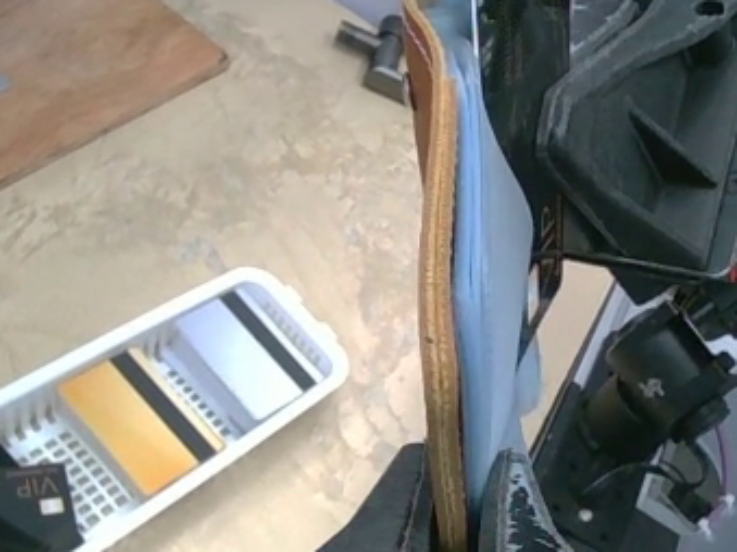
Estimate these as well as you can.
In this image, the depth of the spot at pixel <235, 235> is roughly 72.0 centimeters.
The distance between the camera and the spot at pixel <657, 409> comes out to 59.6 centimeters.
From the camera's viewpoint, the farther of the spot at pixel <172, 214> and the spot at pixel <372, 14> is the spot at pixel <372, 14>.
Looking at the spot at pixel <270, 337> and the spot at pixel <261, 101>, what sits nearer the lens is the spot at pixel <270, 337>.
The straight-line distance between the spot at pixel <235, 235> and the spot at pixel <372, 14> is 33.1 centimeters.
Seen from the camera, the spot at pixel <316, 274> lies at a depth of 72.1 centimeters.
